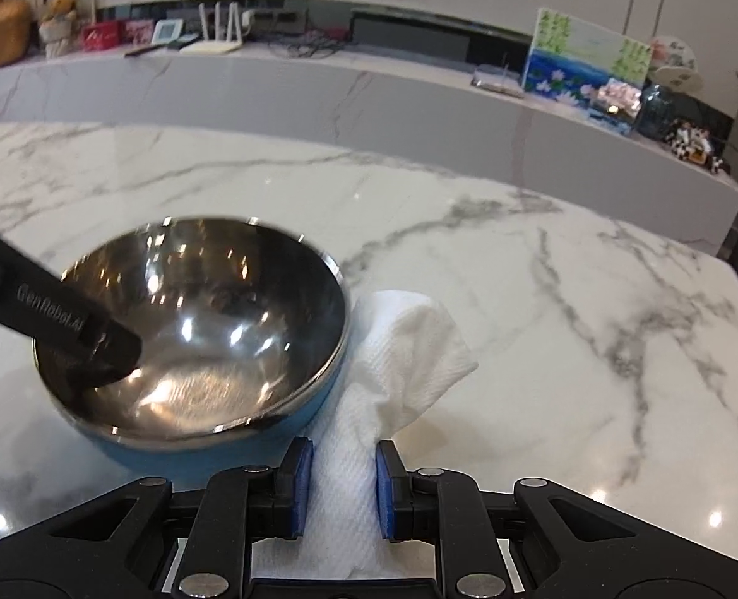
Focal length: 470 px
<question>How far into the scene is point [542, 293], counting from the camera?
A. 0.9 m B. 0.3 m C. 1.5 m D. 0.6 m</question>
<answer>B.</answer>
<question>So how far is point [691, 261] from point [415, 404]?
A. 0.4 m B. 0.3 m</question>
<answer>A.</answer>
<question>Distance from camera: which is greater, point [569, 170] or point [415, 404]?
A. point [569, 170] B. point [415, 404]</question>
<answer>A.</answer>
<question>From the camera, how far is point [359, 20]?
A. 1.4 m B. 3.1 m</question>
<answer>A.</answer>
